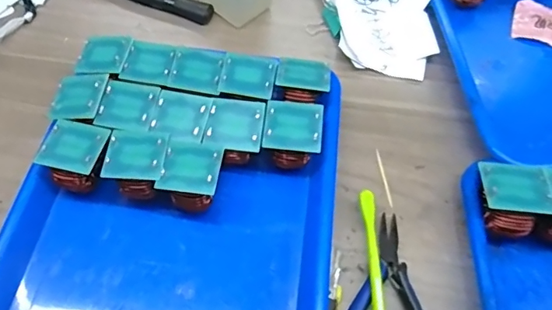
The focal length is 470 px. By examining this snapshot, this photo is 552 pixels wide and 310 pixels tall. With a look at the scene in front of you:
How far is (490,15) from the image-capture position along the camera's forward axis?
542 millimetres

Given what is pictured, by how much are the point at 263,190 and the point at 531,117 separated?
10.66 inches

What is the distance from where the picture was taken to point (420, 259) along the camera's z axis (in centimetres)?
38.7

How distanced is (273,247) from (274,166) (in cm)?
7.2

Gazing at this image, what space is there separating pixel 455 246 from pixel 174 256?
0.228 m

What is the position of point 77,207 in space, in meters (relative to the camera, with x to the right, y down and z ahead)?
(-0.168, 0.044, 0.388)

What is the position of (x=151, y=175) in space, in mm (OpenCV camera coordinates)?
(-98, 16, 363)

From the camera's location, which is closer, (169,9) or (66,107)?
(66,107)

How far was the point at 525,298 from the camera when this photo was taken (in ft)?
1.225

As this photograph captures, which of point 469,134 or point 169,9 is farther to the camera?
point 169,9

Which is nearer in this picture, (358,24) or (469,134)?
(469,134)

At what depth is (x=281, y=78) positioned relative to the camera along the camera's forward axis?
16.48 inches

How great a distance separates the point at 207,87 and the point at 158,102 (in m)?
0.045

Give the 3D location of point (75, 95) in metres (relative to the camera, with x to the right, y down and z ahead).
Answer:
(-0.177, -0.052, 0.400)

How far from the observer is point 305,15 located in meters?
0.542

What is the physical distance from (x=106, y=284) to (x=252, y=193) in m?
0.139

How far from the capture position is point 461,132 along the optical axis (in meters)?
0.461

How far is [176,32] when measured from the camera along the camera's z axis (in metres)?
0.513

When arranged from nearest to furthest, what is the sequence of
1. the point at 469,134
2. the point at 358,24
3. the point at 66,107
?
the point at 66,107 < the point at 469,134 < the point at 358,24

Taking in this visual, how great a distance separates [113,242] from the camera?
0.377 metres

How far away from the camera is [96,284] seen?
1.183ft

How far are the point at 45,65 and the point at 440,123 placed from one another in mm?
404

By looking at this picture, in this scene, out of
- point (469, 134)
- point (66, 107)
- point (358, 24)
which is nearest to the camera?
point (66, 107)
